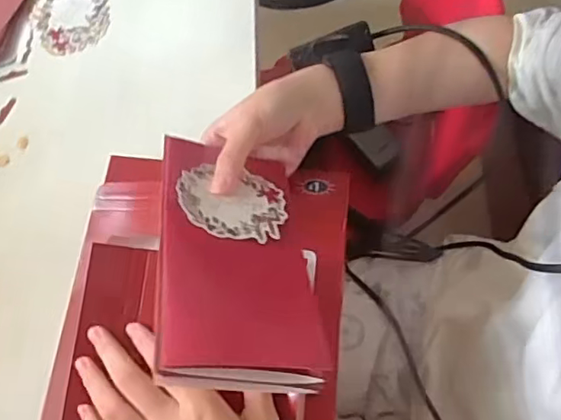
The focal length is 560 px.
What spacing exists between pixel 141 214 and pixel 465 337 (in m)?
0.30

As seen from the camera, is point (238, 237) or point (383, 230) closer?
point (238, 237)

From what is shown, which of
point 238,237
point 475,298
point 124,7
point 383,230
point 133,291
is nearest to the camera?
point 238,237

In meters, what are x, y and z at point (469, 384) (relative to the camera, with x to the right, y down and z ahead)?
(0.166, 0.153, 0.488)

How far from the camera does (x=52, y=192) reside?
49.4 cm

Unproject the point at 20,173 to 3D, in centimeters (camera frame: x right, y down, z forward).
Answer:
(-22.9, -3.2, 49.9)

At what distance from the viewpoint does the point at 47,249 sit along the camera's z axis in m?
0.47

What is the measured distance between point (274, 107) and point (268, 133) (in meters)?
0.02

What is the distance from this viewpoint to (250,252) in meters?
0.34

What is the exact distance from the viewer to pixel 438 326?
1.665 ft

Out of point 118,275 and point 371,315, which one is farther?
point 371,315

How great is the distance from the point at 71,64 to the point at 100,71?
0.03m

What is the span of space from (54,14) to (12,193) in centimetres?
19.0

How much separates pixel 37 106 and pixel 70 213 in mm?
116

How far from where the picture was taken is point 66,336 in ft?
1.34

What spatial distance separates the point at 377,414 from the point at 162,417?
267 millimetres

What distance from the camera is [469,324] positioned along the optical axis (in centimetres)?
49.8

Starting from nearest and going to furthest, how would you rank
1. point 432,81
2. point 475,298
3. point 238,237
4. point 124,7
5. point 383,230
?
point 238,237, point 432,81, point 475,298, point 124,7, point 383,230

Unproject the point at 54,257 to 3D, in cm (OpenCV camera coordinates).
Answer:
(-18.5, 3.9, 46.7)

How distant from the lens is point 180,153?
15.37 inches

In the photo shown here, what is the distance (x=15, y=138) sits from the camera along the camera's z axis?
0.51 meters

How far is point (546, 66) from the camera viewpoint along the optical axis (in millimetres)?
400

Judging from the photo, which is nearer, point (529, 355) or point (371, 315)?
point (529, 355)
